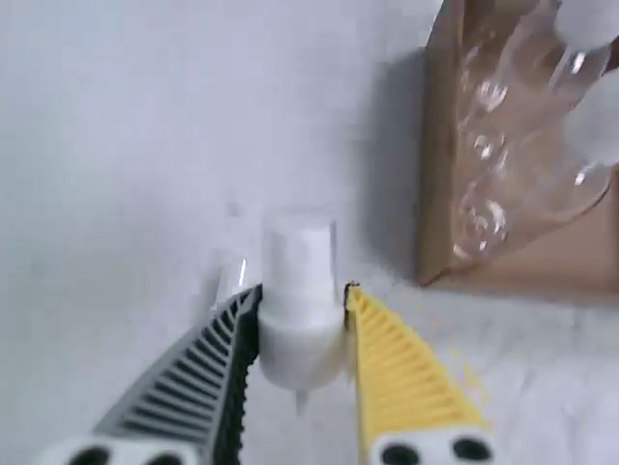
In this image, the depth of the point at (285,91) is roughly eleven inches.
Seen from the camera, the point at (260,83) lies at a depth of eleven inches.
Comparing the point at (218,361) with the point at (24,115), the nearer to the camera is the point at (218,361).
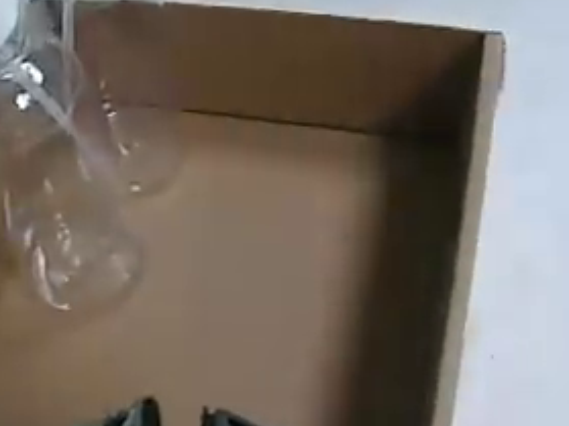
In this image, the depth of the point at (190,280) is roughly twelve inches.
Seen from the camera, the point at (60,290) lies at a depth of twelve inches.
Comparing the point at (463,367) with the point at (561,137), the nearer to the camera is the point at (463,367).
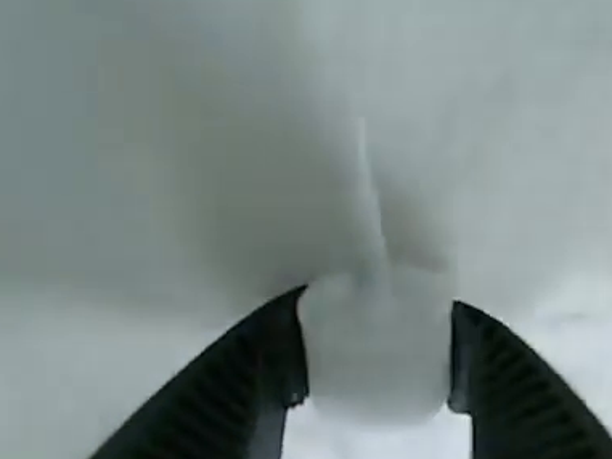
In this image, the depth of the point at (473,169) is roughly five inches.
Seen from the camera, the point at (412,26) lies at a depth of five inches.
